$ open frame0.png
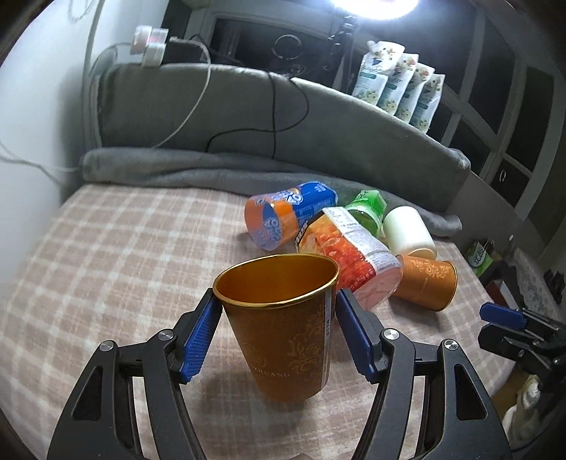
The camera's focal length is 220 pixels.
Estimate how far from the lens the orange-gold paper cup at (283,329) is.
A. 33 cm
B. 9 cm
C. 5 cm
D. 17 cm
B

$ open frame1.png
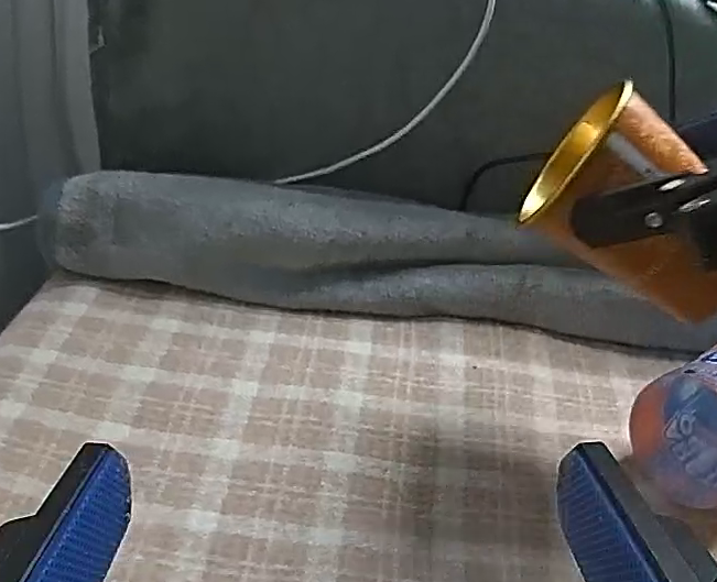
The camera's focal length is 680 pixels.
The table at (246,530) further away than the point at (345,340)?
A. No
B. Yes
A

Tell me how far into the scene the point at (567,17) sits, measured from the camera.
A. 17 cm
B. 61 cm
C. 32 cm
C

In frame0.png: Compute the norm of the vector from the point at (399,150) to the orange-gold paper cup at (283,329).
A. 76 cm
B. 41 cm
B

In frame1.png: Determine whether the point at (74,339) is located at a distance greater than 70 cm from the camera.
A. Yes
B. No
B

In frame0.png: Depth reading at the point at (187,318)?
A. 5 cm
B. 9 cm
B

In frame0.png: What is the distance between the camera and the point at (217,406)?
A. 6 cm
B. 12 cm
B

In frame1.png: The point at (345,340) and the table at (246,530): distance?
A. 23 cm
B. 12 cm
B

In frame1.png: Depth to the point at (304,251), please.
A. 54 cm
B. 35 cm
B

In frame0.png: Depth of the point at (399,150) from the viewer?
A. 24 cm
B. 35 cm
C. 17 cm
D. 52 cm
B

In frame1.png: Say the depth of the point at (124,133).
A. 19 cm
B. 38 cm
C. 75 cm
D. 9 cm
B

